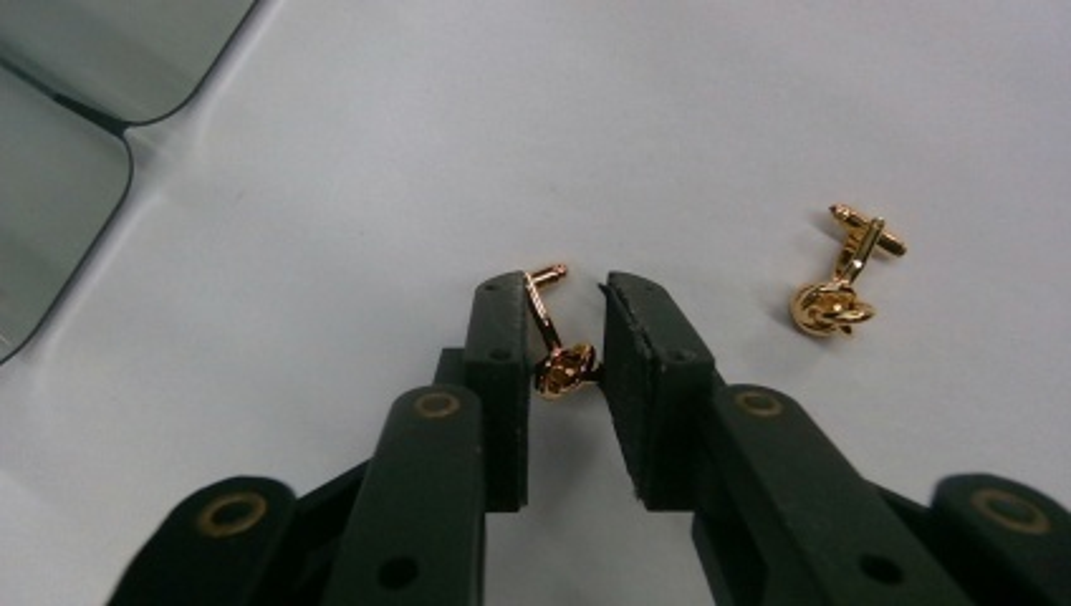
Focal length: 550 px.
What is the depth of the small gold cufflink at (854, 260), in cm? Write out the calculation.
Actual size ≈ 2.5 cm
Endpoints: (823, 334), (873, 218)
Size in pixels = √((873 - 823)² + (334 - 218)²) = 126 px
Depth = focal length × actual size / size in pixels = 550 × 2.5 / 126 = 10.9 cm
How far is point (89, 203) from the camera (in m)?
0.12
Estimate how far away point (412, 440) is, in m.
0.06
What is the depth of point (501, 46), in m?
0.12
